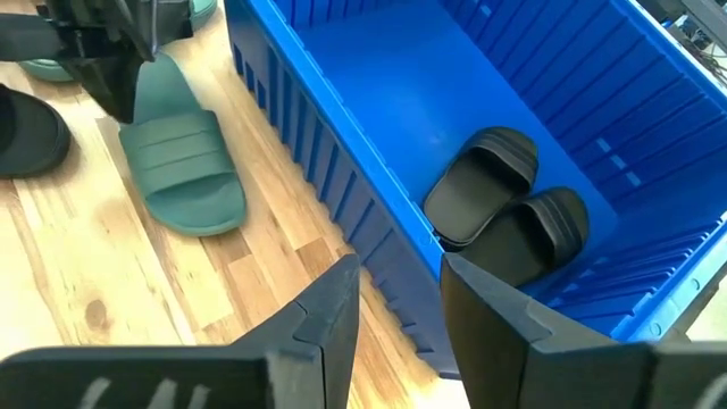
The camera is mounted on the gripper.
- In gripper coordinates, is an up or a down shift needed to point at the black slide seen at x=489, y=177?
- Down
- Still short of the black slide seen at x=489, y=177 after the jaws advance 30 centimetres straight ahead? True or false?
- True
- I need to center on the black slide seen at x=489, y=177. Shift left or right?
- Right
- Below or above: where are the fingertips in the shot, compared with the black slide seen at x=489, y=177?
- Below
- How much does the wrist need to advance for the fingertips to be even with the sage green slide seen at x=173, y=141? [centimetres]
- 29.7 centimetres
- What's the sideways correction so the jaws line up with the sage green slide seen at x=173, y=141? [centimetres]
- 22.1 centimetres to the left
